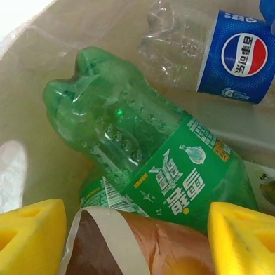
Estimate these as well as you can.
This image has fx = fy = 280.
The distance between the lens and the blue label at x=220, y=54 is 17.4 cm.
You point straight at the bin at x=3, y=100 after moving 7.7 cm to the left and 1.1 cm up.
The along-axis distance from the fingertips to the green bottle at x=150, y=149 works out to 4.4 cm.
